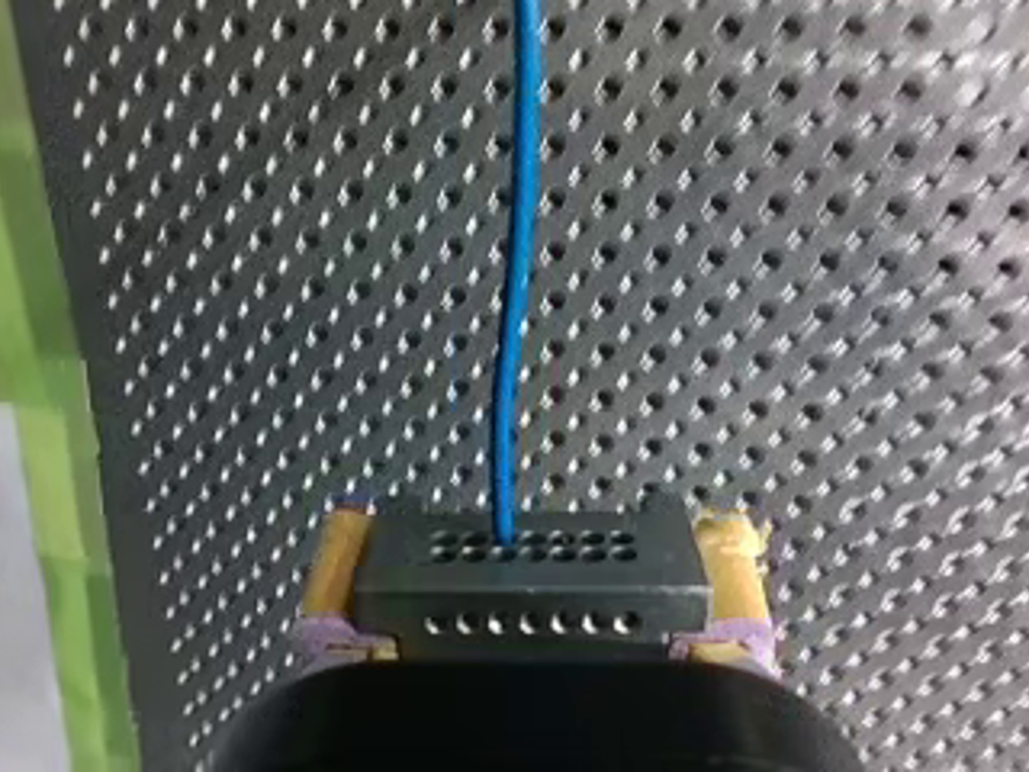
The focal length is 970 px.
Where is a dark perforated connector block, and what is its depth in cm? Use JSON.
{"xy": [573, 593], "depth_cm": 10.9}
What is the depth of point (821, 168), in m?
0.339
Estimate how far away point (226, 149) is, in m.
0.380
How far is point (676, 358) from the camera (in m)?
0.376
